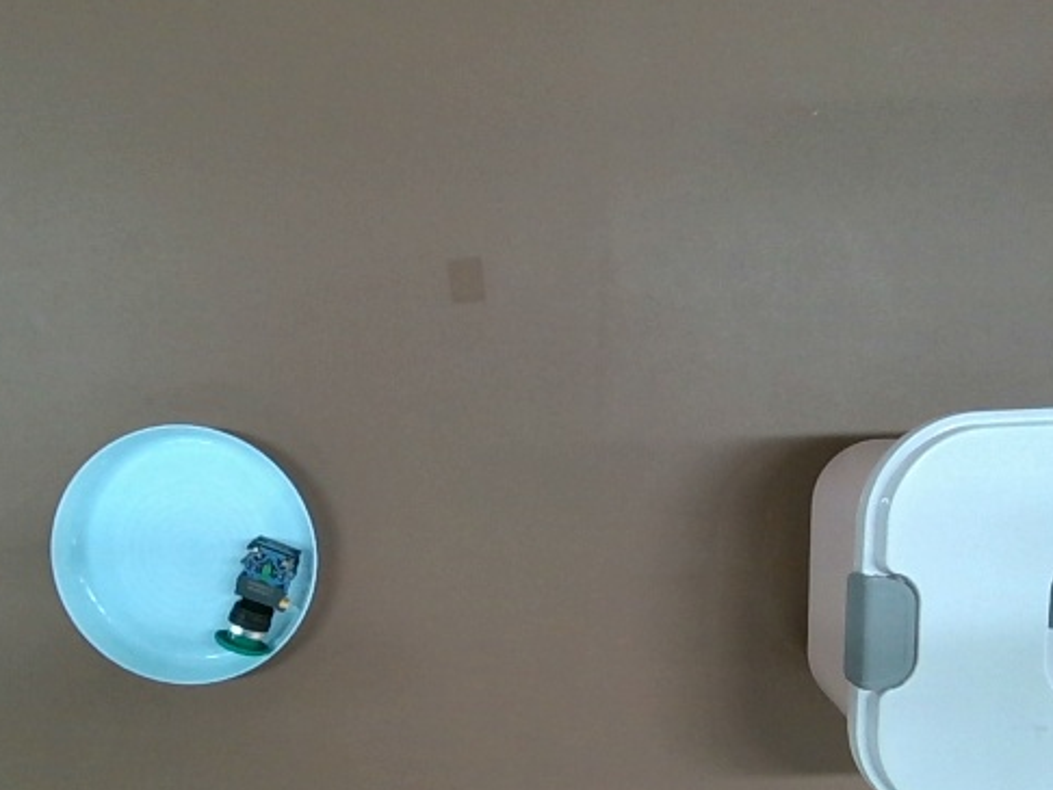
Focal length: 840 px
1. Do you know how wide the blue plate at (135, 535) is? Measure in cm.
18.7 cm.
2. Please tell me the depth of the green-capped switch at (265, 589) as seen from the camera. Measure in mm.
575 mm.
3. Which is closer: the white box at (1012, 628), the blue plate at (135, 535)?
The white box.
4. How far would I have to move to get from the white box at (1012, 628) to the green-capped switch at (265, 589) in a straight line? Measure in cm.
45.4 cm.
